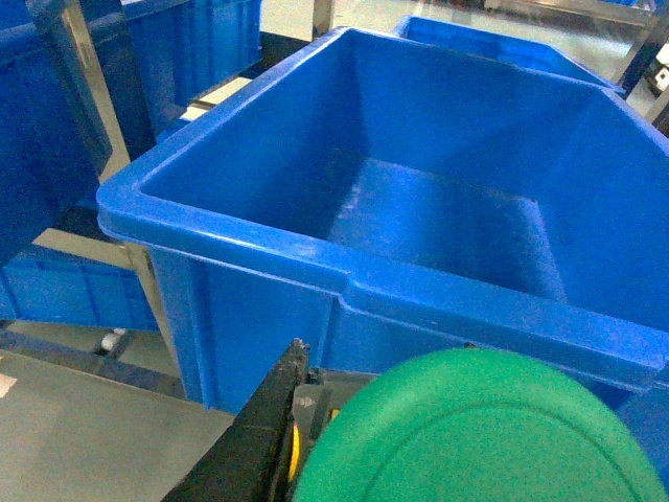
which is deeper the green button @ (476, 433) or the surface at (358, 93)
Answer:
surface at (358, 93)
Tell me how much more distant the surface at (558, 187) is than the surface at (393, 465). Answer in m. Digits only.
Answer:
0.491
I need the actual distance from the surface at (341, 393) to the green button @ (476, 433), not the on-screen one. Answer in m. Digits only.
Answer:
0.028
depth of the surface at (62, 179)
Answer in m. Digits only.
Answer:
0.398
Say whether the surface at (244, 439) is located less than 0.14 metres from the camera that shot this.
Answer:
Yes
